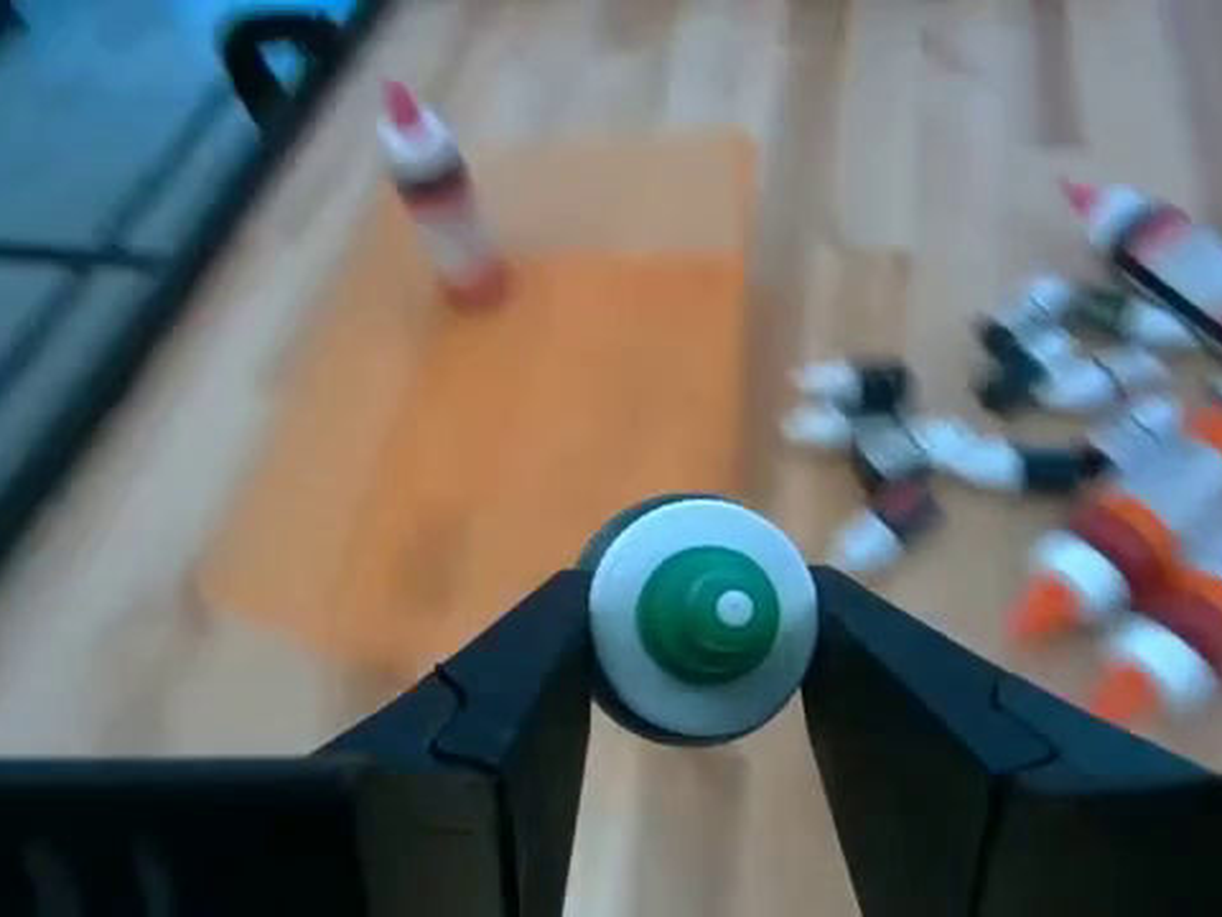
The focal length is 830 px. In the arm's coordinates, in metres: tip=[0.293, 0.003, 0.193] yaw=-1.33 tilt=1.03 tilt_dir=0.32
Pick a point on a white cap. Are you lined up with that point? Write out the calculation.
White cap: at (866, 546)
Going straight down, the gripper lands at: (702, 611)
Gap right in the picture ≈ 0.057 m
Gap up in the picture ≈ 0.117 m
Picture right, in the arm's axes = (cos(yaw), sin(yaw)) = (cos(-1.33), sin(-1.33)) = (0.238, -0.971)
Picture up, in the arm's axes = (-sin(yaw), cos(yaw)) = (0.971, 0.238)
Move = gap right × picture right + gap up × picture up = 0.057 × (0.238, -0.971) + 0.117 × (0.971, 0.238) = (0.127, -0.028) m
Target = tip + move = (0.293, 0.003) + (0.127, -0.028) = (0.420, -0.025) m
Length of the move = √(0.127² + (-0.028)²) = 0.130 m
Lined up (within 0.02 m)? 0.130 ≥ 0.02, so no
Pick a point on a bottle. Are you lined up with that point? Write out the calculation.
Bottle: at (413, 136)
Going straight down, the gripper lands at: (702, 611)
Gap right in the picture ≈ -0.116 m
Gap up in the picture ≈ 0.290 m
Picture right, in the arm's axes = (cos(yaw), sin(yaw)) = (cos(-1.33), sin(-1.33)) = (0.238, -0.971)
Picture up, in the arm's axes = (-sin(yaw), cos(yaw)) = (0.971, 0.238)
Move = gap right × picture right + gap up × picture up = -0.116 × (0.238, -0.971) + 0.290 × (0.971, 0.238) = (0.254, 0.182) m
Target = tip + move = (0.293, 0.003) + (0.254, 0.182) = (0.547, 0.185) m
Length of the move = √(0.254² + 0.182²) = 0.312 m
Lined up (within 0.02 m)? 0.312 ≥ 0.02, so no
